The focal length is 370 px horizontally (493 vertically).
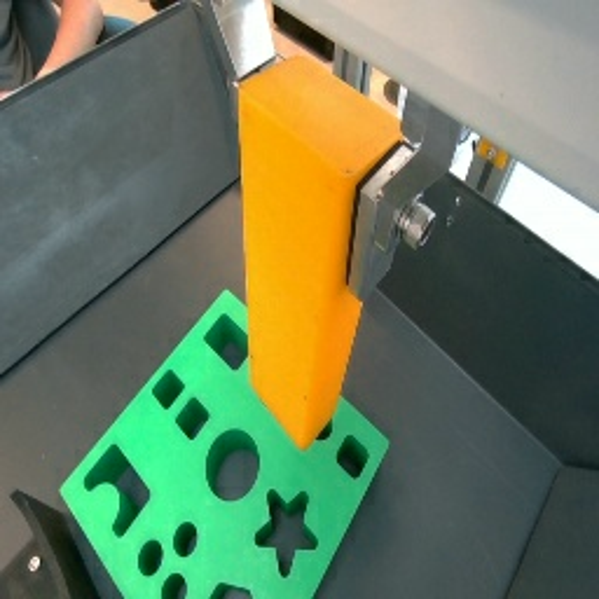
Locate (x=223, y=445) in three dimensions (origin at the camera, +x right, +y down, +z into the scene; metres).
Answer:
(-0.073, 0.116, 0.383)

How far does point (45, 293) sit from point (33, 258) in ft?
0.12

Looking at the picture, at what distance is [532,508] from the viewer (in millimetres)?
378

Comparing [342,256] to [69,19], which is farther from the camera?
[69,19]

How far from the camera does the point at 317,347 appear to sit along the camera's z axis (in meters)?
0.16

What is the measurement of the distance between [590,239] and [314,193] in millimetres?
592

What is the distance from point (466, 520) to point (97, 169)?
0.56m

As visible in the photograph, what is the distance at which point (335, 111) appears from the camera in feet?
0.39

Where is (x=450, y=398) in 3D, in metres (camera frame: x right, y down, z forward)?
(0.187, 0.089, 0.432)

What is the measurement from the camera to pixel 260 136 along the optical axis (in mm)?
123

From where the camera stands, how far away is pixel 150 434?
369 mm

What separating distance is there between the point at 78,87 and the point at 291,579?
521 millimetres

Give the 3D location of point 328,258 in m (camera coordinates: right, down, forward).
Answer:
(0.012, -0.010, 0.125)

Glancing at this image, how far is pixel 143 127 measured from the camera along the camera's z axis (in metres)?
0.53

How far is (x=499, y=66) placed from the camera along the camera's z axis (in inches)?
2.49

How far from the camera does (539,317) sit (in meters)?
0.36

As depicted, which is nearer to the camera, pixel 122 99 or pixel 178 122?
pixel 122 99

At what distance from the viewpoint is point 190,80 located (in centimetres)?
56.3

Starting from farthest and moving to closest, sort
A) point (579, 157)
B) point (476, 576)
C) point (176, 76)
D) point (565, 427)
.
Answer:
1. point (176, 76)
2. point (565, 427)
3. point (476, 576)
4. point (579, 157)

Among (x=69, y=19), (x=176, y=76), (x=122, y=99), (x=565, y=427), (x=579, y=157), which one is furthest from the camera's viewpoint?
(x=69, y=19)

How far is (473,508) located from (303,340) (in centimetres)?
32.4

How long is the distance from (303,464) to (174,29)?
50.7 centimetres

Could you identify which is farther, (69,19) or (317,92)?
(69,19)
